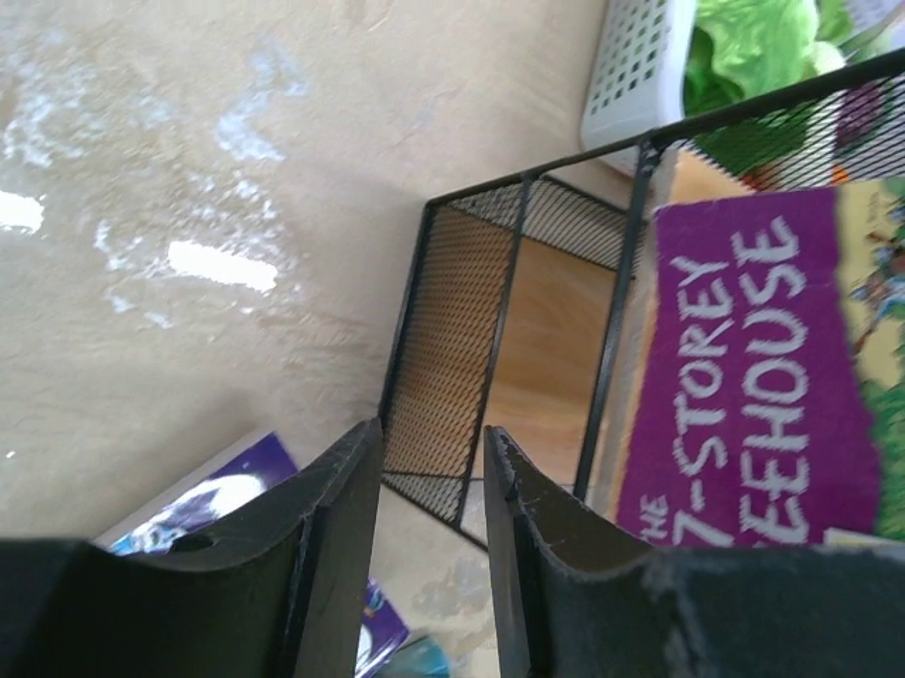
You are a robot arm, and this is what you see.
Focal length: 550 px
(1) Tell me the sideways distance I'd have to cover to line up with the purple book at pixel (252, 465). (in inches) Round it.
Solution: 3 in left, approximately.
